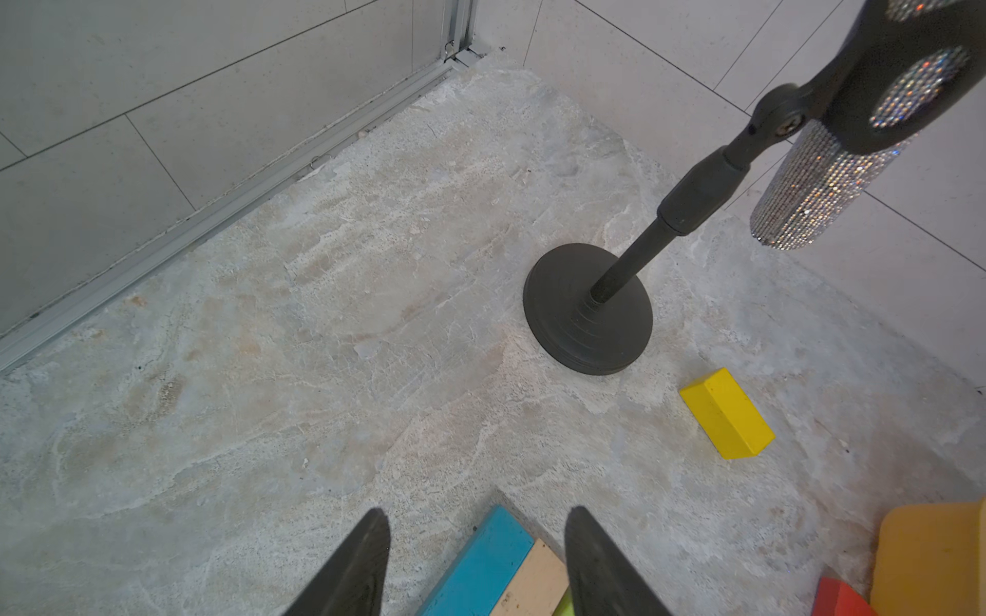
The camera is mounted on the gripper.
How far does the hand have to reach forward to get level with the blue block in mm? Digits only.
49
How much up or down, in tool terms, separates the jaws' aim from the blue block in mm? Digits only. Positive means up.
-122
